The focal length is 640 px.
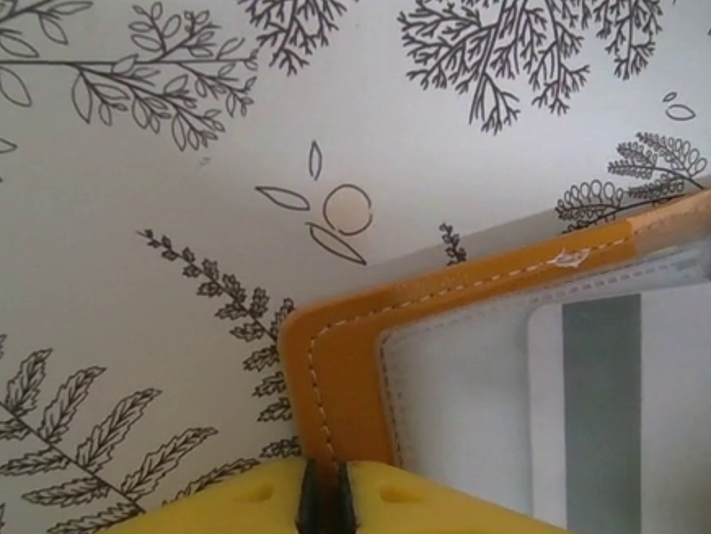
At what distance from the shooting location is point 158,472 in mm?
87

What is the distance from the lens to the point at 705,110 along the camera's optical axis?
0.368ft

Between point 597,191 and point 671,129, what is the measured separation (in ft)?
0.06

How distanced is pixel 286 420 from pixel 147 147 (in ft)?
0.14

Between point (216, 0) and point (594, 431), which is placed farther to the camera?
point (594, 431)

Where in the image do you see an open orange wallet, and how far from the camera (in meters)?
(335,356), 0.091 meters

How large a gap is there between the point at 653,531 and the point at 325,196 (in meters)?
0.08

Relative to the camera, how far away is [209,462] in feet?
0.29

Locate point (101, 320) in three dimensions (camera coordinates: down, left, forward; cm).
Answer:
(0.7, 3.3, 8.1)

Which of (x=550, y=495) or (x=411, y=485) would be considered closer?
(x=411, y=485)

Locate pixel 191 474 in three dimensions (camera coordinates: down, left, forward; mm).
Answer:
(29, 23, 88)

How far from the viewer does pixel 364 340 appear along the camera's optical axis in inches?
3.60

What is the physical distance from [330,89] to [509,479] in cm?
6.6

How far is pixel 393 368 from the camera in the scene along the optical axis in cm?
9.3

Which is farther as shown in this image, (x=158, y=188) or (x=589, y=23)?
(x=589, y=23)

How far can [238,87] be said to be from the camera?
83 millimetres

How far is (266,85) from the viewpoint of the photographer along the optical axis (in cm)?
8.4

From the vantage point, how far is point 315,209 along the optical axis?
0.09 meters
